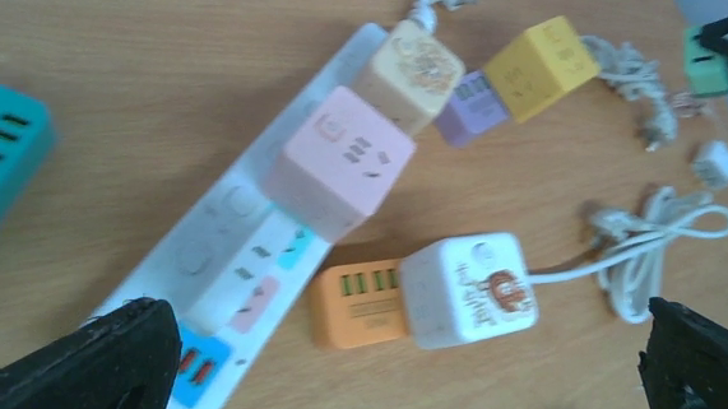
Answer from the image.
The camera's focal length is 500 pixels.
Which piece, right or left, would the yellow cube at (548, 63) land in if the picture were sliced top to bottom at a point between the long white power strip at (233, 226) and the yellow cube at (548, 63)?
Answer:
right
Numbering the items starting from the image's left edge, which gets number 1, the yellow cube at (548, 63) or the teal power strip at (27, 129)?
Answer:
the teal power strip
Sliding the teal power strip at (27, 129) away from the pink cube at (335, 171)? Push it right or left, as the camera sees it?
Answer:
left
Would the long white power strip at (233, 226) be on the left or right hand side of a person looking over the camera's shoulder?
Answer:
left
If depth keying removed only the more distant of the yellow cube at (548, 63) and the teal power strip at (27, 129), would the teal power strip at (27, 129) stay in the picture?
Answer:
yes
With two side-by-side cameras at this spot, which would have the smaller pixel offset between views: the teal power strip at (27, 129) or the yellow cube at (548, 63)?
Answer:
the yellow cube
